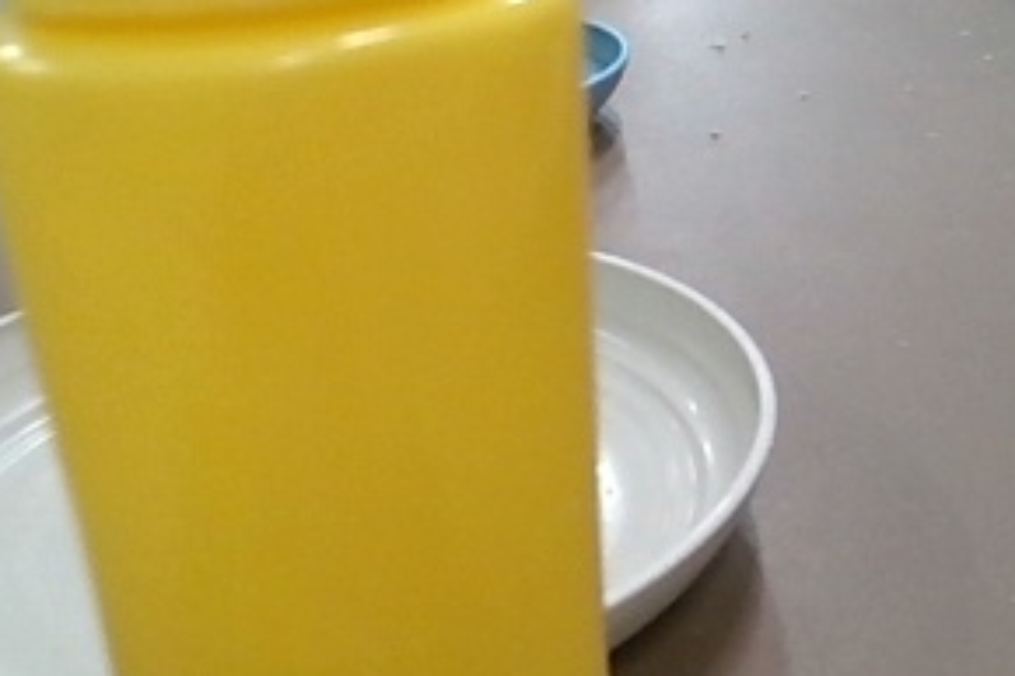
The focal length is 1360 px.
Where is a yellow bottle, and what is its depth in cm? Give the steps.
Pixel: (306, 453)
Edges: (47, 395), (592, 371)
Span in the image = √((592 − 47)² + (395 − 371)²) = 546 px
Physical span ≈ 4.0 cm
Depth = focal length × physical span ÷ span in the image = 1360 × 4.0 ÷ 546 = 10.0 cm
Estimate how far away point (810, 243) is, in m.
0.413
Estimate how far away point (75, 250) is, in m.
0.087
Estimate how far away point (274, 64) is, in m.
0.081
